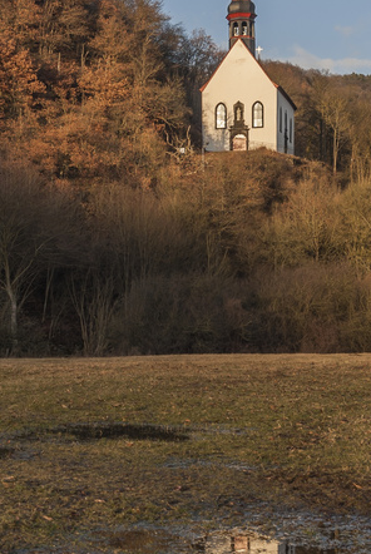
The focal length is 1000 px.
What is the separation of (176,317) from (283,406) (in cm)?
2414

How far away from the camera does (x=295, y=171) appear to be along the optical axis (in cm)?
7472

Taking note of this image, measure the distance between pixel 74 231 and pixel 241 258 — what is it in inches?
451

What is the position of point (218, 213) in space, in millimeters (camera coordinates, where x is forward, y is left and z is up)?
(55837, -1831, 3528)

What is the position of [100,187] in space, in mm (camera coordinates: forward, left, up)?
(56133, 4770, 5049)

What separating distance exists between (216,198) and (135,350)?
19.0m

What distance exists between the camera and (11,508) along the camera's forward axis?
8.39 m

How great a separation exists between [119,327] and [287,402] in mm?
23864

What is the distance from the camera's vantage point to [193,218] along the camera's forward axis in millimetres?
53762

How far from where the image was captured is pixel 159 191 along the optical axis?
59.0 m

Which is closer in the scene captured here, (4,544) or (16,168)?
(4,544)

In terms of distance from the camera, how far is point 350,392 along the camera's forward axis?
1877 centimetres

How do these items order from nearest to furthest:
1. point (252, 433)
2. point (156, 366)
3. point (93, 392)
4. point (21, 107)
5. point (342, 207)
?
point (252, 433) < point (93, 392) < point (156, 366) < point (342, 207) < point (21, 107)

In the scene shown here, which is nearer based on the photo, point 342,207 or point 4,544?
point 4,544

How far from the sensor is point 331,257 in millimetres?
54768

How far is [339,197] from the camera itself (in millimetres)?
57381

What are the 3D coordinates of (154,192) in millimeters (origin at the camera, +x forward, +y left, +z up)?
(59106, 1827, 5006)

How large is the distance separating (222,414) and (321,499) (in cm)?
631

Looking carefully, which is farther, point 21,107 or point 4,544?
point 21,107

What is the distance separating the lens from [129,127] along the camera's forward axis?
6994 cm

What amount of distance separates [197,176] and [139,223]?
1276 cm

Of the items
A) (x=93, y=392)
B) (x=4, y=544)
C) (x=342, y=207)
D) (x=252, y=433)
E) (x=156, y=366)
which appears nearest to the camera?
(x=4, y=544)

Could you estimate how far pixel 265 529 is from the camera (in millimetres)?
8005
